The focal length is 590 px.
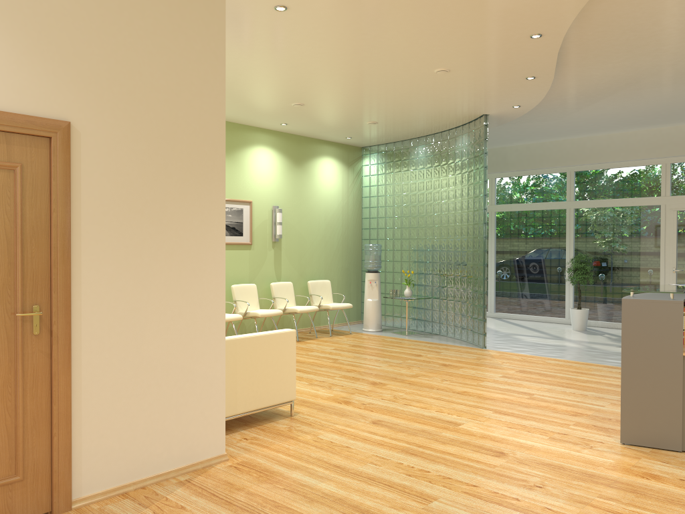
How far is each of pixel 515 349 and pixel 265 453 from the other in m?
5.24

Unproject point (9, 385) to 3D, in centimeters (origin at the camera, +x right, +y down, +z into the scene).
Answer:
(-170, 66, 303)

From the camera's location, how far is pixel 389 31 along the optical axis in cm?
524

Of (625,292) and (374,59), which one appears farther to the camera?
(625,292)

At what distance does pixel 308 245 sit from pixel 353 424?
570 cm

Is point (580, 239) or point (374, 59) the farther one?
point (580, 239)

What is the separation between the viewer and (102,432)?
3.38 metres

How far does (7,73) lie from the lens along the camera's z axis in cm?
300

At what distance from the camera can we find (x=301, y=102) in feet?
25.5

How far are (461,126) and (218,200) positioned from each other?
242 inches

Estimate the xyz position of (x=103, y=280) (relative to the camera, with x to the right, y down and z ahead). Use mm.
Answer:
(-1362, 131, 3379)

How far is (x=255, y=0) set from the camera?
4.58m

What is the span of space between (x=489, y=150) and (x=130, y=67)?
9.83 meters

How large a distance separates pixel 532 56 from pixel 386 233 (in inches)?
209

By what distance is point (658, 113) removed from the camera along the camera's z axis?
9.02m

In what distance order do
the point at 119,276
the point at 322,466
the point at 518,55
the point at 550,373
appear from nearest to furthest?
the point at 119,276
the point at 322,466
the point at 518,55
the point at 550,373

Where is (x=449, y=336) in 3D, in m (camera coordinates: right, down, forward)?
(1.72, 1.28, 9.57)

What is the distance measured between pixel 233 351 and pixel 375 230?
6754 mm

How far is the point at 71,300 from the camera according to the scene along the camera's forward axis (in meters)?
3.25

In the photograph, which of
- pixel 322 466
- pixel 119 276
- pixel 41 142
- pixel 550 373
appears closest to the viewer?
pixel 41 142

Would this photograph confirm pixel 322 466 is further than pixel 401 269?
No

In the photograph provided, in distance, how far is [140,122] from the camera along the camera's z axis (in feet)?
11.6

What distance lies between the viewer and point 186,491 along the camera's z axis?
350 cm
